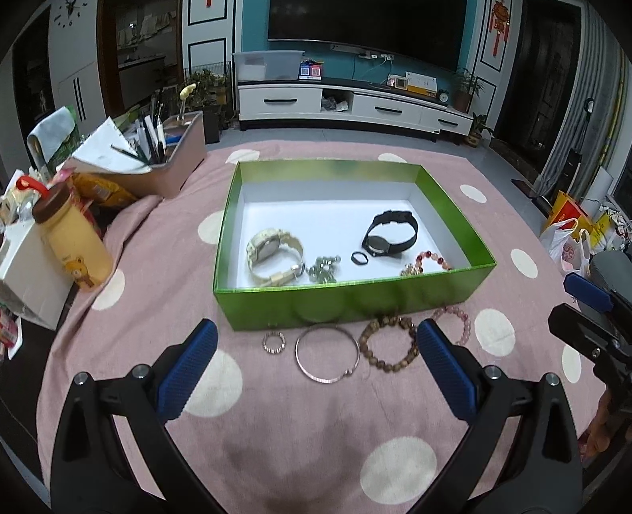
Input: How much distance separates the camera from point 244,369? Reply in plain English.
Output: Measured from the camera, point 244,369 is 20.0 cm away.
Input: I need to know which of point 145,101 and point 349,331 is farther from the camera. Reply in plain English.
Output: As for point 145,101 and point 349,331, the farther away is point 145,101.
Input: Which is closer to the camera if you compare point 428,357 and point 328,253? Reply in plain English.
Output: Out of point 428,357 and point 328,253, closest to the camera is point 428,357.
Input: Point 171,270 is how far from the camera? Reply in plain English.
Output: The depth at point 171,270 is 26.2 cm.
